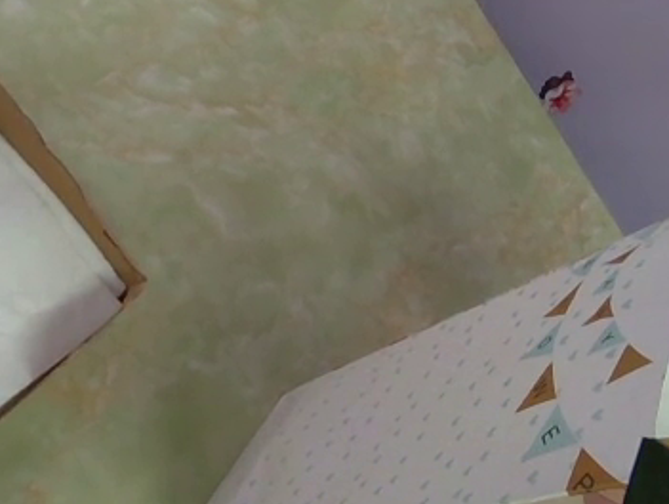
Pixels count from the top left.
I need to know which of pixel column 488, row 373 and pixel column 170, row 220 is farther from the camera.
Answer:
pixel column 170, row 220
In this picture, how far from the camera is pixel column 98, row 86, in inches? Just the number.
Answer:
17.6
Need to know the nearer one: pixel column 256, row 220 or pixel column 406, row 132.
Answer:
pixel column 256, row 220
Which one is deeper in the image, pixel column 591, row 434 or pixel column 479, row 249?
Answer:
pixel column 479, row 249
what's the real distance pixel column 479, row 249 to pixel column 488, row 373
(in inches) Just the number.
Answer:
13.2
